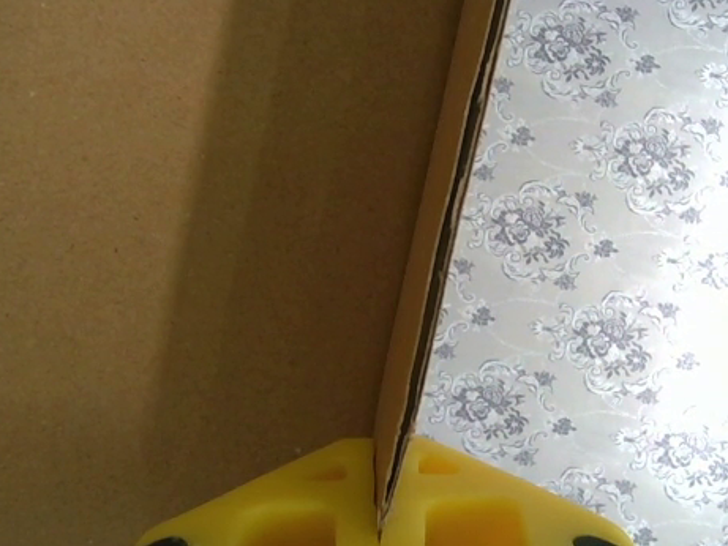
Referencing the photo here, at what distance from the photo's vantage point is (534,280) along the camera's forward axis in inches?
15.33

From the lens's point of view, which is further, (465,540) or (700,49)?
(700,49)

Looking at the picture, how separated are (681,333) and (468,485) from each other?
1.181 ft

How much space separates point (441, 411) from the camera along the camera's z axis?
1.324ft

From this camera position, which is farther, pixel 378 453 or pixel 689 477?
pixel 689 477

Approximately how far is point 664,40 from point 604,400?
22.7 cm

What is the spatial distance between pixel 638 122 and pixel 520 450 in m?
0.220

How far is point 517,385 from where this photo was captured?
15.64 inches

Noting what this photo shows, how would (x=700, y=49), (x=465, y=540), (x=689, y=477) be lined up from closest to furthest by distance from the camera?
(x=465, y=540) < (x=700, y=49) < (x=689, y=477)

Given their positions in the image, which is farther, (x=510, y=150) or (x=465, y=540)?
(x=510, y=150)

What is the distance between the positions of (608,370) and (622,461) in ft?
0.196

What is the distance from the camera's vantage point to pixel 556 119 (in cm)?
37.7

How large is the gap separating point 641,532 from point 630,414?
77 mm

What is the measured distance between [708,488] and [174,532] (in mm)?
416

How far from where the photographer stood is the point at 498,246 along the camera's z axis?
389 mm

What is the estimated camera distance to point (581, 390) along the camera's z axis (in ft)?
1.292

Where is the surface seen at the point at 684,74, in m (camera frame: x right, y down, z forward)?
(0.197, -0.122, 0.368)

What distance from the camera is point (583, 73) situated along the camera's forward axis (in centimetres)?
37.3

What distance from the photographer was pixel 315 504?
0.243ft

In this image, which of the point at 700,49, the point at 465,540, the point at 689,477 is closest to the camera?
the point at 465,540

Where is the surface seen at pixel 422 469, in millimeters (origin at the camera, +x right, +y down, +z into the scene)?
(8, 26, 82)

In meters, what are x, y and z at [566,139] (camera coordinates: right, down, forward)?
(0.126, -0.083, 0.378)

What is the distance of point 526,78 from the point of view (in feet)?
1.235
